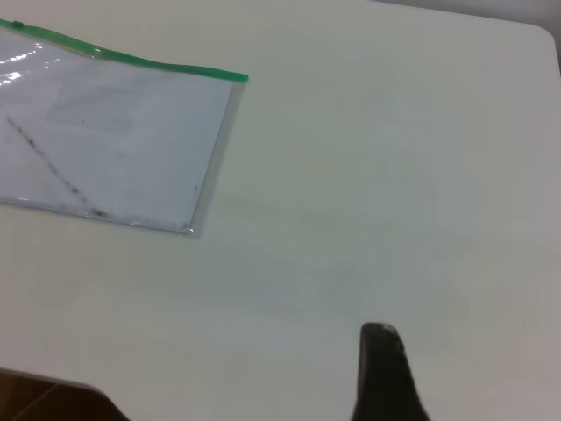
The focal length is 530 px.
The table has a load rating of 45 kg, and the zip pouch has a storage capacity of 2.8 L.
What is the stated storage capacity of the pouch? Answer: 2.8 L
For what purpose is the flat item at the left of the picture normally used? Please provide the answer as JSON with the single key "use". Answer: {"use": "holding and protecting papers or other small items"}
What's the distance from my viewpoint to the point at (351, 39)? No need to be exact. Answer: around 707 millimetres
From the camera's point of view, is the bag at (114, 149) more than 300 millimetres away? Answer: yep
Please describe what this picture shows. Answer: A clear zip pouch with a green closure lies on a plain, pale tabletop, with dark objects partly visible along the lower edge of the picture.
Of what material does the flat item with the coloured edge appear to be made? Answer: It appears to be made of clear, flexible plastic.
